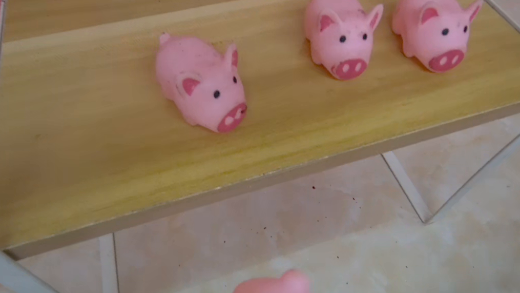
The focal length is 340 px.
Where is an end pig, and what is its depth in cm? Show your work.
Location: (432, 22)
Edge pixels: (395, 11), (468, 39)
Apparent span = √((468 − 395)² + (39 − 11)²) = 78 px
True span ≈ 3.9 cm
Depth = focal length × true span ÷ apparent span = 340 × 3.9 ÷ 78 = 17.0 cm
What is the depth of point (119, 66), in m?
0.18
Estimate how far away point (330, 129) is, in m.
0.16
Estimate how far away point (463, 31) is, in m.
0.17
